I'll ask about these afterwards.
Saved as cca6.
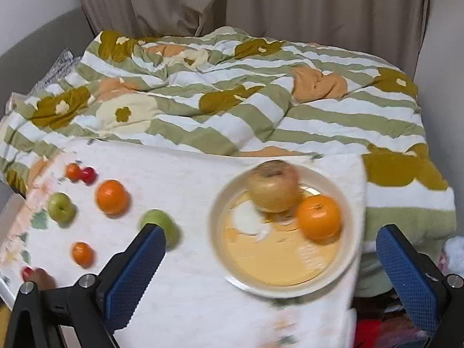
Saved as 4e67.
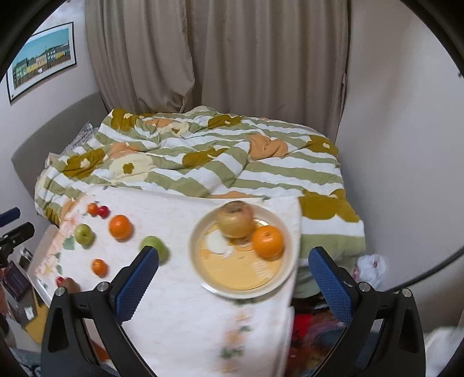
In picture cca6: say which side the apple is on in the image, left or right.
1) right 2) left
2) left

